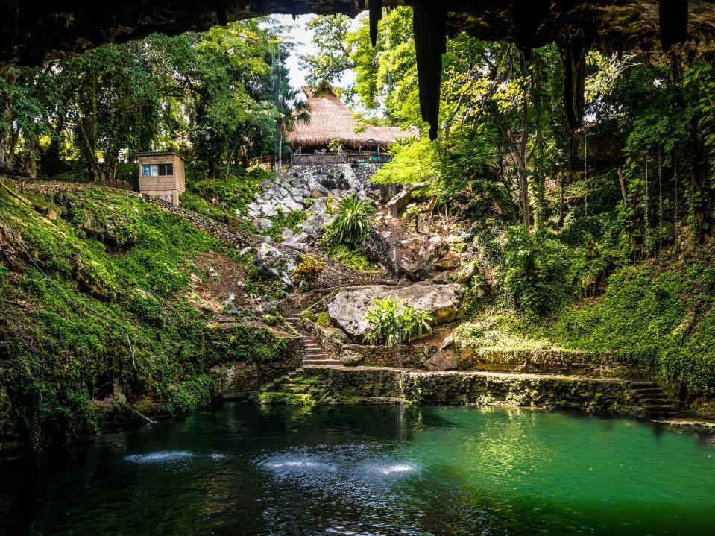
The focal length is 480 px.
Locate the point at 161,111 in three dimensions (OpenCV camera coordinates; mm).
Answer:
(-9989, -7976, 24234)

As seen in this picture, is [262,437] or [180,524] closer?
[180,524]

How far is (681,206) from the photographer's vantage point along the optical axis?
1241 centimetres

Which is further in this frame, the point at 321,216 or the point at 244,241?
the point at 321,216

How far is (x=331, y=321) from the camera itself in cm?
1648

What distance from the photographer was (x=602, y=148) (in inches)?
665

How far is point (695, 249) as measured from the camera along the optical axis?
11.6 metres

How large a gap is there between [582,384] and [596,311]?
248 centimetres

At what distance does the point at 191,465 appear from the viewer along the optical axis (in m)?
8.46

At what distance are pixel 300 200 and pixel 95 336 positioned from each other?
16750 mm

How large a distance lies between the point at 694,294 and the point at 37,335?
560 inches

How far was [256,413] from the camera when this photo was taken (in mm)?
12586

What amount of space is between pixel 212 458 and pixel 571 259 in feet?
38.2

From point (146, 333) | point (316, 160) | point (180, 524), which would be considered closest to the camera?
point (180, 524)

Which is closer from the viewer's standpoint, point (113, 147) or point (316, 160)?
point (113, 147)

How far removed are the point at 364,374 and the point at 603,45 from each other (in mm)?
10535

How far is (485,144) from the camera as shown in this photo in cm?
1577

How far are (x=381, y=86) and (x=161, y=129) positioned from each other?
12367 millimetres

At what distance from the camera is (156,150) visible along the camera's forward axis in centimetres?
2750

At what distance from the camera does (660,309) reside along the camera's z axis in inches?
452

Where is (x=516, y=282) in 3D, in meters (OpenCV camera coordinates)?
(4.96, 0.47, 14.85)

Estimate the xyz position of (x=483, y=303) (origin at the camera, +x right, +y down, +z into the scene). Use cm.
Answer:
(423, 118, 1596)

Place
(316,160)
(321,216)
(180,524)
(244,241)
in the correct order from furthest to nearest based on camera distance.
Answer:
(316,160), (321,216), (244,241), (180,524)
